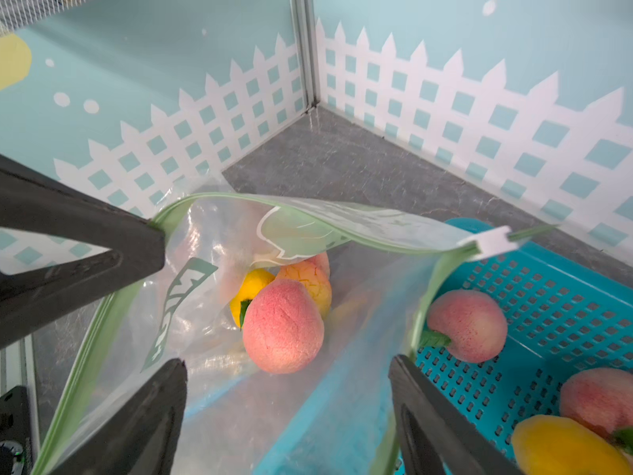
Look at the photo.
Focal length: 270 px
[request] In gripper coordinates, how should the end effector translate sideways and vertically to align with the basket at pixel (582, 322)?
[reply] Move 11.1 inches to the right and 3.9 inches down.
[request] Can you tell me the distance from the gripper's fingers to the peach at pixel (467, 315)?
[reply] I estimate 10.2 inches.
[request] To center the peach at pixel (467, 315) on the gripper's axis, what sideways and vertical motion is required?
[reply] The in-plane displacement from the gripper axis to the peach at pixel (467, 315) amounts to 7.2 inches to the right and 4.2 inches down.
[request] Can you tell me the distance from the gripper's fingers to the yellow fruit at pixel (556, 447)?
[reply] I estimate 10.8 inches.
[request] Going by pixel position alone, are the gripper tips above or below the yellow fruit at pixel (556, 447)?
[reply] In the frame, the gripper tips are above the yellow fruit at pixel (556, 447).
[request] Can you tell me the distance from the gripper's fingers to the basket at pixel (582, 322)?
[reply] I estimate 12.8 inches.
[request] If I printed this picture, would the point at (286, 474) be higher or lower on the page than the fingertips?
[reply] The point at (286, 474) is lower in the picture.
